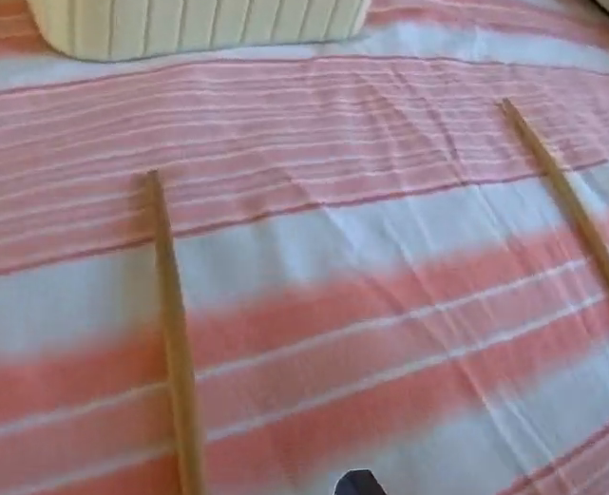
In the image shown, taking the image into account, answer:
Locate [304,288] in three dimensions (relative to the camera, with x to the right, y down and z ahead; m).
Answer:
(0.000, 0.012, 0.178)

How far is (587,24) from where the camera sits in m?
0.444

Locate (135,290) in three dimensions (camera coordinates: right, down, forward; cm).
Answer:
(-4.7, 1.2, 16.0)

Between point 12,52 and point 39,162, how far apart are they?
6.9 centimetres

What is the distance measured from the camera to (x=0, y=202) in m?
0.164

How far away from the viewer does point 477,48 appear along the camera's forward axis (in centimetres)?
32.2

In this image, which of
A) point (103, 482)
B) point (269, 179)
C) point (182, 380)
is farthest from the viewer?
point (269, 179)

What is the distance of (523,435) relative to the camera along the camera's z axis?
0.563ft

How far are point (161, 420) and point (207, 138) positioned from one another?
0.106 metres

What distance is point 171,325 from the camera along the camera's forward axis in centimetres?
15.7

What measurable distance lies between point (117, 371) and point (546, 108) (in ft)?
0.893

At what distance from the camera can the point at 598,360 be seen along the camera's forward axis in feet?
0.668

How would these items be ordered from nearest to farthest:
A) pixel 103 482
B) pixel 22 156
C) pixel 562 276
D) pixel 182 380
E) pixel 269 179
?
pixel 103 482 → pixel 182 380 → pixel 22 156 → pixel 269 179 → pixel 562 276

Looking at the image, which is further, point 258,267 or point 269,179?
point 269,179

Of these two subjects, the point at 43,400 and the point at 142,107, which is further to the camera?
the point at 142,107

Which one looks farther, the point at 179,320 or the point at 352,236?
the point at 352,236

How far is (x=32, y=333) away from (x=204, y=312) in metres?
0.048

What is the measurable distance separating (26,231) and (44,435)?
65 millimetres

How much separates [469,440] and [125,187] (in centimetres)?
13.2

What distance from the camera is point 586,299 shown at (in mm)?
221

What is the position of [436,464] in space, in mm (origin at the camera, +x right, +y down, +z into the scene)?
(40, 59, 156)

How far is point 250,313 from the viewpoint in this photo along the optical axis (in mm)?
167

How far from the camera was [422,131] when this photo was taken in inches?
9.79
